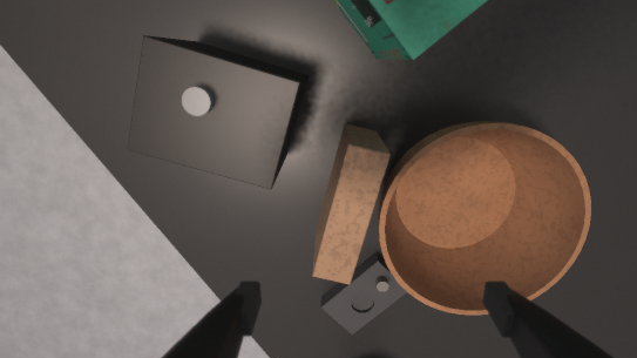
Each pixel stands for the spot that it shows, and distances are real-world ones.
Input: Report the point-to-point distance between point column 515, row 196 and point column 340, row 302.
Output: 17 cm
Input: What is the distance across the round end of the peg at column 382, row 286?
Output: 1 cm
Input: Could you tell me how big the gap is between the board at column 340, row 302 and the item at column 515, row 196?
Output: 2 cm
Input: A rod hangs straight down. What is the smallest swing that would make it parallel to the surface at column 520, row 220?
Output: 26 deg
